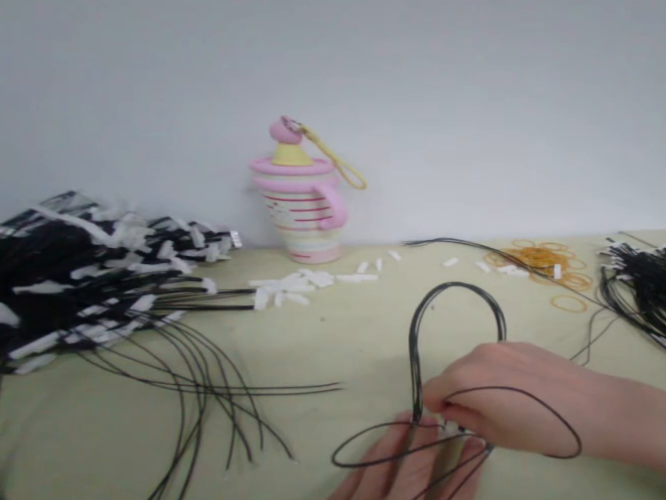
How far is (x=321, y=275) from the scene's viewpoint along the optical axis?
0.454 m

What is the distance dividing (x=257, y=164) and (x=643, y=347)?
0.510 meters

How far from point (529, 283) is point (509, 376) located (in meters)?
0.307

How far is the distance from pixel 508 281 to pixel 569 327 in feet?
0.408

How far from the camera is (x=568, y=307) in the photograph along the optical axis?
31.5 centimetres

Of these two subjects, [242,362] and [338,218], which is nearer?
[242,362]

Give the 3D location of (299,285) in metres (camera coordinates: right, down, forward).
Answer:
(-0.038, 0.060, 0.432)

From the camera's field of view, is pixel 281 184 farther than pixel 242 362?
Yes

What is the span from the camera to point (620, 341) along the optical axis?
24.0 centimetres

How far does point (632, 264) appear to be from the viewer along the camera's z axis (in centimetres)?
38.1

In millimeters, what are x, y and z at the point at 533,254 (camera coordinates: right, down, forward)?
(319, 1, 463)

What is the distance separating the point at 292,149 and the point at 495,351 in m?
0.385

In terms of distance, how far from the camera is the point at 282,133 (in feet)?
1.395

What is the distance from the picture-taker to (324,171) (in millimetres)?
441

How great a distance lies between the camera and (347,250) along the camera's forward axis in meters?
0.527

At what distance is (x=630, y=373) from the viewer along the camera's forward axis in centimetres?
20.2

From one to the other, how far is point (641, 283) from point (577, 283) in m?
0.094

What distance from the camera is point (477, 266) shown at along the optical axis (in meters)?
0.442

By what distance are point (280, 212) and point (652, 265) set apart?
1.828 ft

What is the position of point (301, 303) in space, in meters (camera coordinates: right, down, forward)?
(-0.034, 0.082, 0.396)
